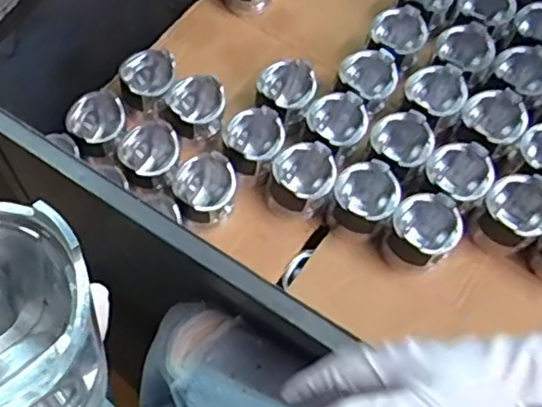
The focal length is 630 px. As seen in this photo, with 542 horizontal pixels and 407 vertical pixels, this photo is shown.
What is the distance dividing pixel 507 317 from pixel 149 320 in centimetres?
54.9

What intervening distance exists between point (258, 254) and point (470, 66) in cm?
41.3

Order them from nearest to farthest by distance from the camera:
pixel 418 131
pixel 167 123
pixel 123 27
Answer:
1. pixel 167 123
2. pixel 418 131
3. pixel 123 27

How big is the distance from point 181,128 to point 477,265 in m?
0.435

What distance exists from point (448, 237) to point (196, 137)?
1.188ft

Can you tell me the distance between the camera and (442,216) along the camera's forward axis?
0.861 metres

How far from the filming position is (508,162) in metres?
0.919

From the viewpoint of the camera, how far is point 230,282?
0.565m

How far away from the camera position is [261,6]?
3.503ft

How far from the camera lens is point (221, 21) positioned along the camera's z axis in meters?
1.032

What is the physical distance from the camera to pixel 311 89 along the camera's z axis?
91.2cm

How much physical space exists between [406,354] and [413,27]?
66.5 cm

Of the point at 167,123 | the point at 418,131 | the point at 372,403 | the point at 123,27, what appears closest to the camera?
the point at 372,403

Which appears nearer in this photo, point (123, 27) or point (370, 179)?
point (370, 179)

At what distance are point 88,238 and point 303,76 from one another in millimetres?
434

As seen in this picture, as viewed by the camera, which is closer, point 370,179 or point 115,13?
point 370,179

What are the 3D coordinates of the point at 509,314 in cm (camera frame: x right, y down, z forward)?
(30.8, 14.7, 88.9)

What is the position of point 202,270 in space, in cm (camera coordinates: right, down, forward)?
(-6.3, 6.1, 57.4)

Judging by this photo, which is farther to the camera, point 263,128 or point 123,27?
point 123,27

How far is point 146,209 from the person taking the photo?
0.586m

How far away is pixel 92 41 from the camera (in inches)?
40.65

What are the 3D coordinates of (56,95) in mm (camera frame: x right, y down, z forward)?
(-367, -185, 1042)

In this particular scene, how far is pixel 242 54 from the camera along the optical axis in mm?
1051
